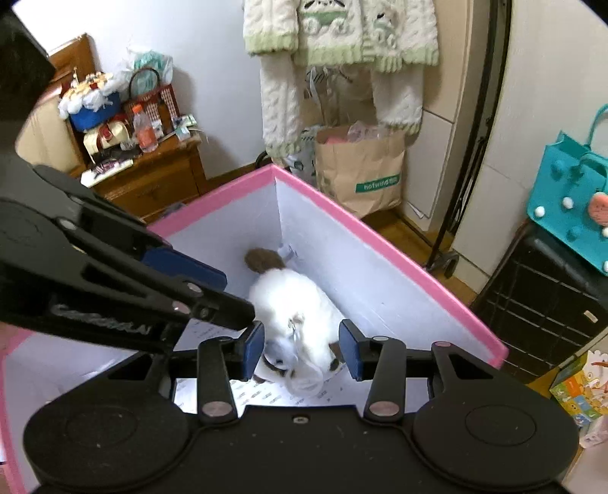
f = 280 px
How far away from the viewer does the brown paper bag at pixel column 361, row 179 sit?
Roughly 92.8cm from the viewpoint.
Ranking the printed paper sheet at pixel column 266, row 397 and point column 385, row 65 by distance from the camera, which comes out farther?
Point column 385, row 65 is the more distant one.
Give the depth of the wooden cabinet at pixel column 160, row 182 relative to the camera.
The wooden cabinet at pixel column 160, row 182 sits about 88.6cm away.
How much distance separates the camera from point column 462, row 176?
Estimated at 58.7cm.
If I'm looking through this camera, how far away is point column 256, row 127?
Close to 132.2cm.
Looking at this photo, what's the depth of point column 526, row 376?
Approximately 62.2cm.
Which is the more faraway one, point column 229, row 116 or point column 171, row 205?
Looks like point column 229, row 116.
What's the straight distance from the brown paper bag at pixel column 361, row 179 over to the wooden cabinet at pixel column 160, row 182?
My estimate is 70.7cm.
